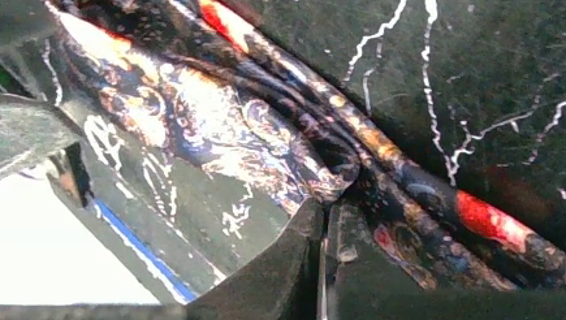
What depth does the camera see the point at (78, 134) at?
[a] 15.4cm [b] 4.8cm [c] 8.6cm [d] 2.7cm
a

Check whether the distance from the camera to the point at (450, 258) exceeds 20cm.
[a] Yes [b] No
b

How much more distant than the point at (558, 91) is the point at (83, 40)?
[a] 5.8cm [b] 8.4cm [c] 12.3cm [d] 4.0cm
a

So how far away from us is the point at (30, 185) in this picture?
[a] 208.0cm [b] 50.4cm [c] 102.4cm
b

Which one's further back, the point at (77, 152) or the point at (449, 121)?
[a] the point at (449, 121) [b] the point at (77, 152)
b

